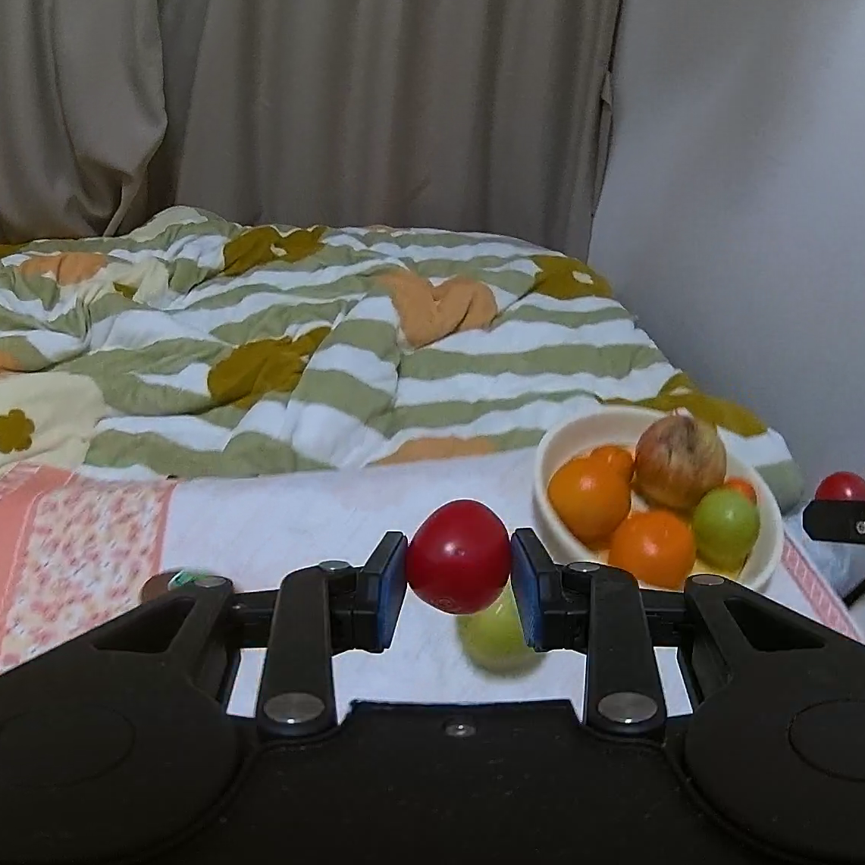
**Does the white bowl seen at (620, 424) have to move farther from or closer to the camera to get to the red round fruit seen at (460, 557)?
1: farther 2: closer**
2

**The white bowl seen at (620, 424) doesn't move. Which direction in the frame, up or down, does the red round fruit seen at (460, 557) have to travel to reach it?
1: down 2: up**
2

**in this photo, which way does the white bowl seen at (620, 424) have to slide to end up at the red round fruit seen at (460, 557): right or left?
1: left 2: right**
1

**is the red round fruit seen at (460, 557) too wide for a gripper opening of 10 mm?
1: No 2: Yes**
2

